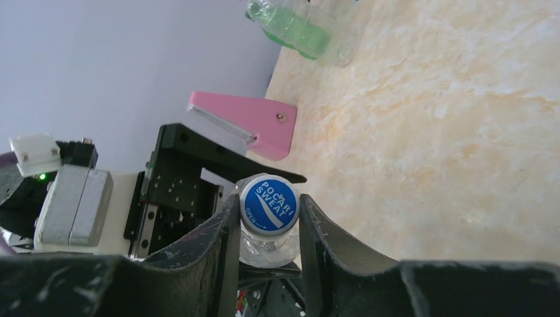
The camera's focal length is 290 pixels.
Is the target, the pink wedge-shaped box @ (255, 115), left or right of where the fingers are?
left
Compute the lateral displacement of the blue bottle cap from the center of the fingertips. Answer in millimeters. No need to be exact. Write numbers in words.
left by one millimetre
What's the depth to the pink wedge-shaped box, in millimeters? No need to be exact. Write numbers in words.
five hundred forty-one millimetres
